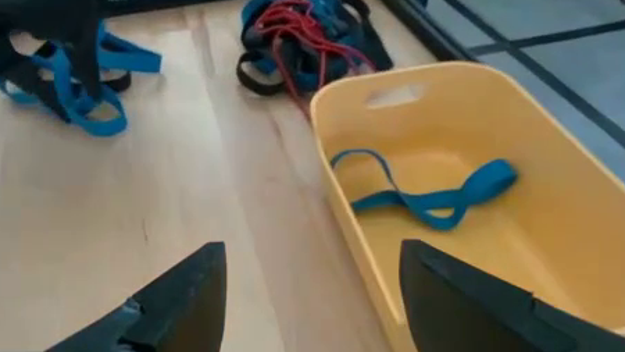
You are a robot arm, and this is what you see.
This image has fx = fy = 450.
Robot self-check: advance 3.9 inches in gripper direction; still short of the yellow basket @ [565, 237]?
yep
how much to nudge the hand left or right for the yellow basket
7.0 inches to the right
